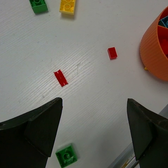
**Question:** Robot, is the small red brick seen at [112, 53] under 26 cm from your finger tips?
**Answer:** Yes.

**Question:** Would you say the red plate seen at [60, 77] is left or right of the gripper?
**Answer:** left

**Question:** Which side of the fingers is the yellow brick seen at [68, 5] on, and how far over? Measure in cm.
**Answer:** left: 6.5

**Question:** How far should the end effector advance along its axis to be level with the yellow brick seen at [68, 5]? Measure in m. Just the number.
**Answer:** 0.249

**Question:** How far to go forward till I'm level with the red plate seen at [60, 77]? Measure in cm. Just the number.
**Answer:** 11.4

